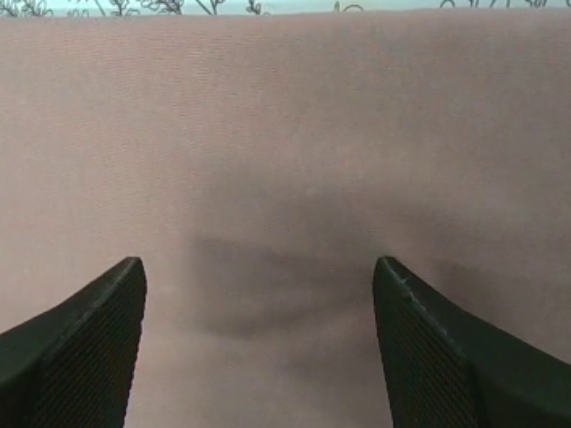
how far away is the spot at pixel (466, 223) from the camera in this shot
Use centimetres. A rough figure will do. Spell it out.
Fourteen centimetres.
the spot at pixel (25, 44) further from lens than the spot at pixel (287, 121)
Yes.
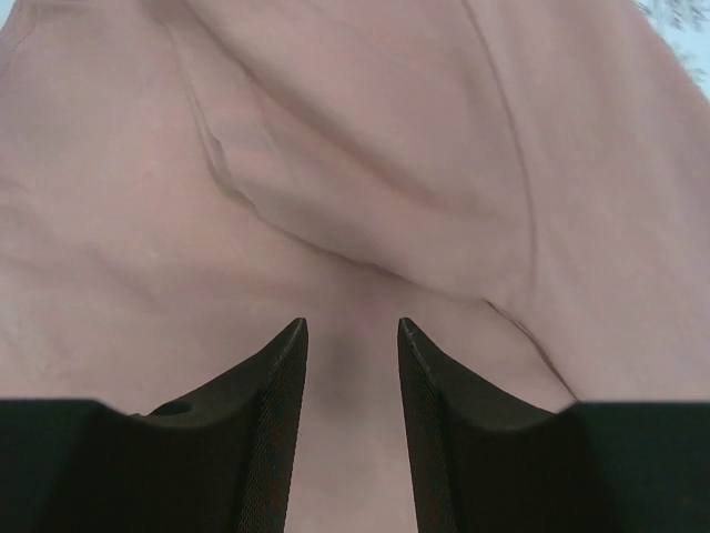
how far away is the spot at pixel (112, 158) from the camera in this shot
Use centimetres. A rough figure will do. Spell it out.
Twenty centimetres.
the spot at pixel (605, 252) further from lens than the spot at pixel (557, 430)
Yes.
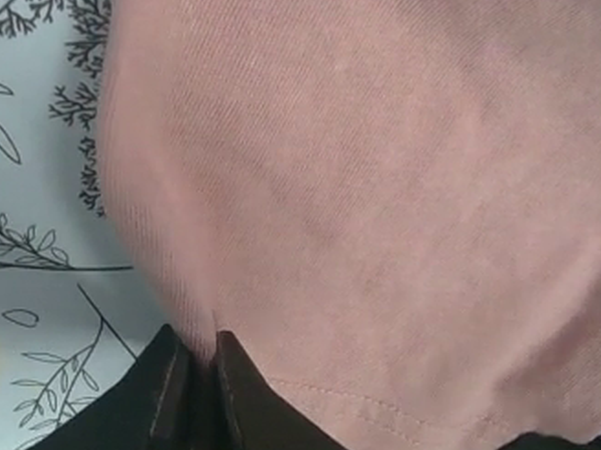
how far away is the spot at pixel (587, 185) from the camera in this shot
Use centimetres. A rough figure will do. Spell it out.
Sixteen centimetres.
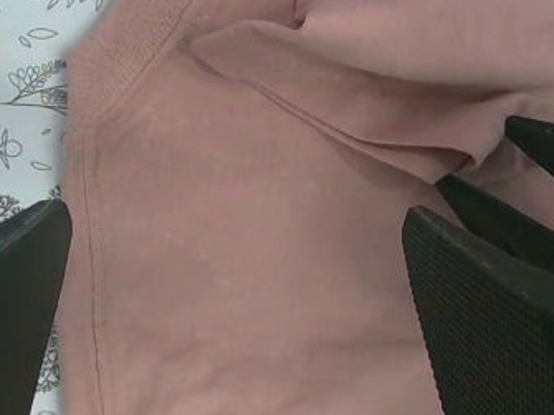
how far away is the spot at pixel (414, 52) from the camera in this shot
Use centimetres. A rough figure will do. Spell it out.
Twenty-three centimetres.
